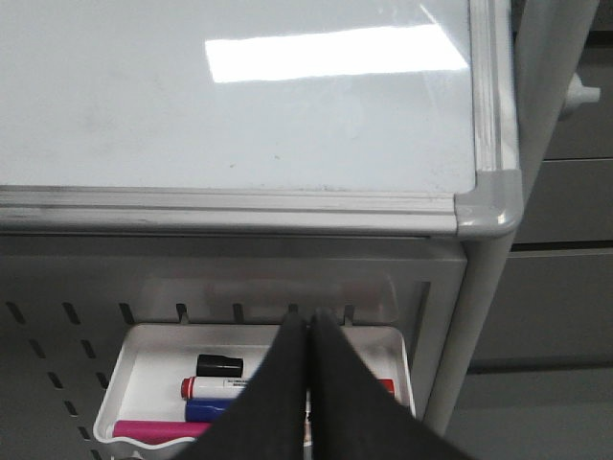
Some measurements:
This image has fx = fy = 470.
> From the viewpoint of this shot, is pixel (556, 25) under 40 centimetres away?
Yep.
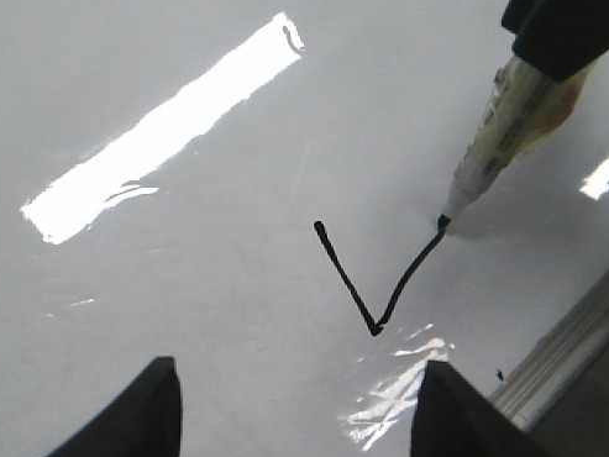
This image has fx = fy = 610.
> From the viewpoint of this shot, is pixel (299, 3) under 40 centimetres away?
Yep.
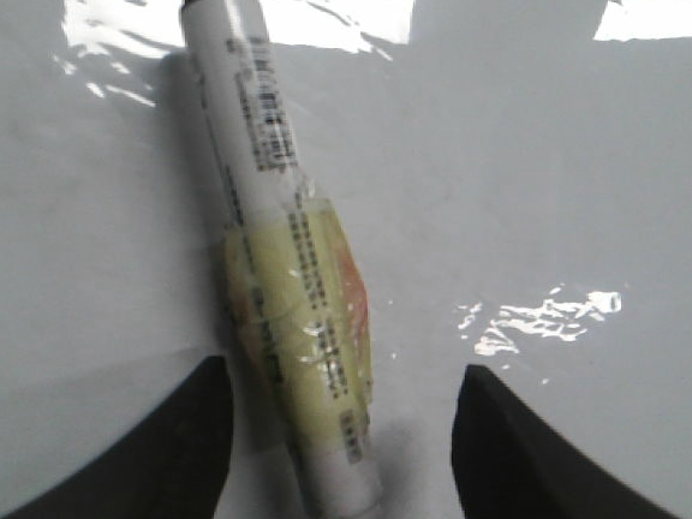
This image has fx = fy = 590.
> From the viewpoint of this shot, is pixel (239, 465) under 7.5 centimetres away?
Nope.
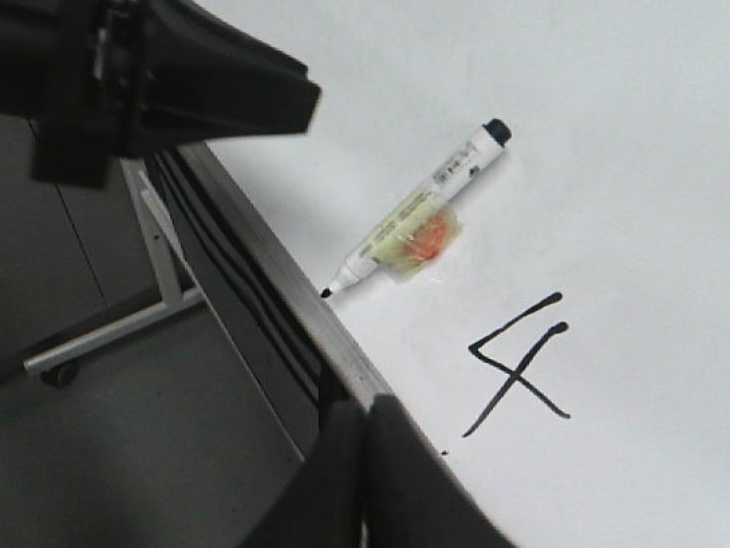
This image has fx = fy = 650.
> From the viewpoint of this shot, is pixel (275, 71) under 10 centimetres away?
Nope.
